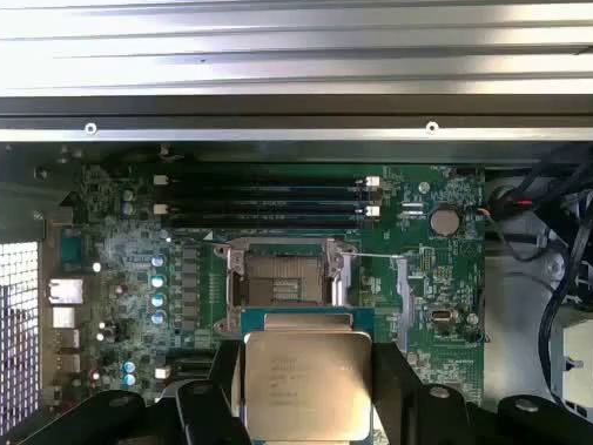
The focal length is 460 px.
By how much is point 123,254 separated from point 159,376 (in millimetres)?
91

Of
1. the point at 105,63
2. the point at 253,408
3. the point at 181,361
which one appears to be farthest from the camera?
the point at 105,63

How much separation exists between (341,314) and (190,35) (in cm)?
29.1

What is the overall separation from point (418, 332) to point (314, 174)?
0.136m

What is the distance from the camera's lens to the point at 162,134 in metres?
0.182

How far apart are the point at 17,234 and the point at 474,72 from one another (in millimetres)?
338

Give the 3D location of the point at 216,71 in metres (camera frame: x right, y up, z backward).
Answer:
(-0.063, 0.118, -0.358)

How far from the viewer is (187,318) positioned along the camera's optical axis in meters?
0.330

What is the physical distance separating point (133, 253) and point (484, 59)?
0.303 m

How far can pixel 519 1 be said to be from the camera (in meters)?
0.361

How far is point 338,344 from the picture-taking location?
0.139 meters

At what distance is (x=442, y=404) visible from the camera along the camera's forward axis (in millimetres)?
99

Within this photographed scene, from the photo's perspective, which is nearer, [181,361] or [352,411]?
[352,411]

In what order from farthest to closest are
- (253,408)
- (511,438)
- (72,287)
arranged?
(72,287) > (253,408) > (511,438)

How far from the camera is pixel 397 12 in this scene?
0.359 meters

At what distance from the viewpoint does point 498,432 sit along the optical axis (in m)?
0.100

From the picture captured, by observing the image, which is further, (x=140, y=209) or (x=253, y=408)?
(x=140, y=209)

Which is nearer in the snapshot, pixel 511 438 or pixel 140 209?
pixel 511 438

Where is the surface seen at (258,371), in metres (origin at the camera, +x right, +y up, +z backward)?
(-0.011, -0.045, -0.137)

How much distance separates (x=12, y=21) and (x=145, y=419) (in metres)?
0.382

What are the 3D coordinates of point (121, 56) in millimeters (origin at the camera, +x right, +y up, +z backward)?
(-138, 131, -357)

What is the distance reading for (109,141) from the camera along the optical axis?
18.3cm

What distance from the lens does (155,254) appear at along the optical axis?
33.2 centimetres
